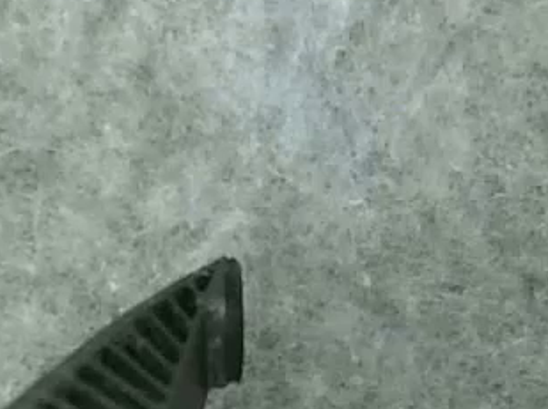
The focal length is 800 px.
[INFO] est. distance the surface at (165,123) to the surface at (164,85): 0.6 centimetres.
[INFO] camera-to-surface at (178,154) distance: 13.0 centimetres.
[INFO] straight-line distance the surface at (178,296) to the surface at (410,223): 4.5 centimetres.
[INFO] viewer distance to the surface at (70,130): 12.7 centimetres.
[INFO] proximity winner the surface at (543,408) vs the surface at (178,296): The surface at (178,296).
